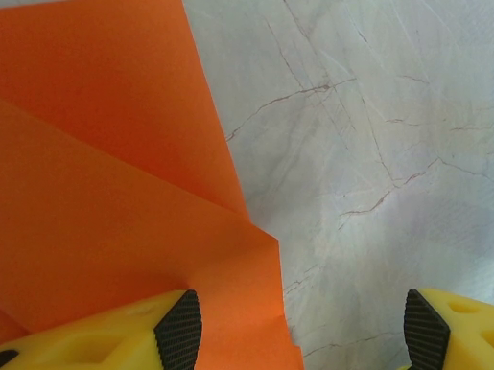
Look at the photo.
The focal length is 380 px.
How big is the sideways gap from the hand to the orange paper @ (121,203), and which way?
1.5 inches to the left, approximately.
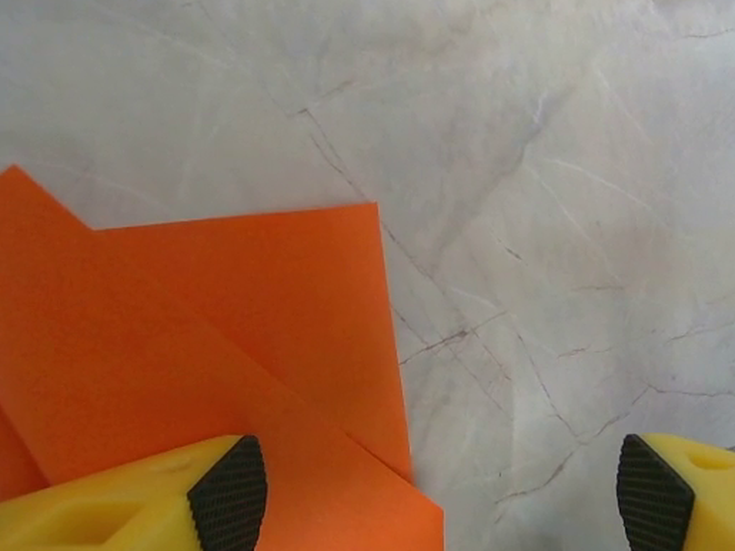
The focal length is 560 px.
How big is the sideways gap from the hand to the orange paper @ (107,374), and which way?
1.8 inches to the left, approximately.
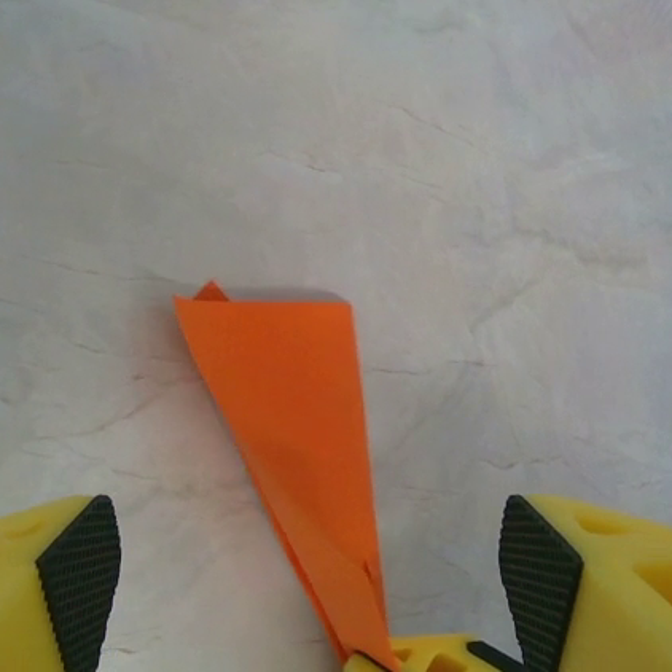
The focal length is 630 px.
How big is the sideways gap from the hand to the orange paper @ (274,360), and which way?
0.4 inches to the left, approximately.
